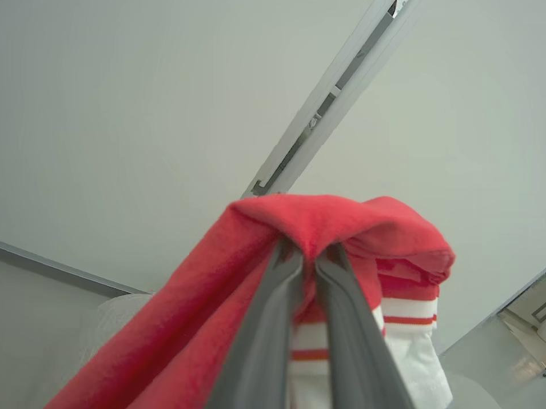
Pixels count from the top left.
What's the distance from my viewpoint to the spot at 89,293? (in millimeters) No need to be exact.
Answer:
724 millimetres
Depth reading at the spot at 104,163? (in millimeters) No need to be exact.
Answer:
593 millimetres
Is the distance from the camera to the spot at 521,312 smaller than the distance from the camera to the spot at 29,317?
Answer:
no
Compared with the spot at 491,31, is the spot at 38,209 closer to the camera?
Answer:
no
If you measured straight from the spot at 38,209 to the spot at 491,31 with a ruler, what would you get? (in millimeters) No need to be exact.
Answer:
1018 millimetres
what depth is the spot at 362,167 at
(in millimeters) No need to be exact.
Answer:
645 millimetres
